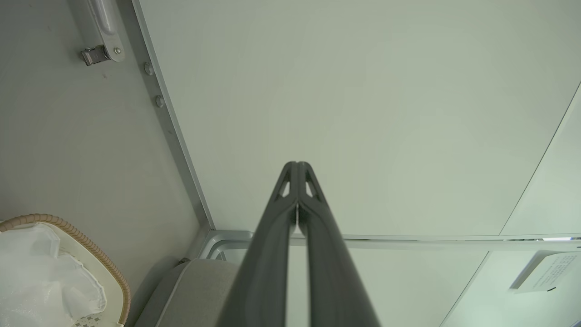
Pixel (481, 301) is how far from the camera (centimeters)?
It's 96.1 centimeters away.
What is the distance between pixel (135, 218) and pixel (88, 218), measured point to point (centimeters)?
approx 13.2 centimeters
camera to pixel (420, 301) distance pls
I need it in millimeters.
Roughly 1017 millimeters from the viewpoint.
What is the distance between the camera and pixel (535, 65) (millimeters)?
Pixel (535, 65) sits about 462 millimeters away.
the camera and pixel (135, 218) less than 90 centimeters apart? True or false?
true
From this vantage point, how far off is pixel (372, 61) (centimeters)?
Looks like 51.3 centimeters.
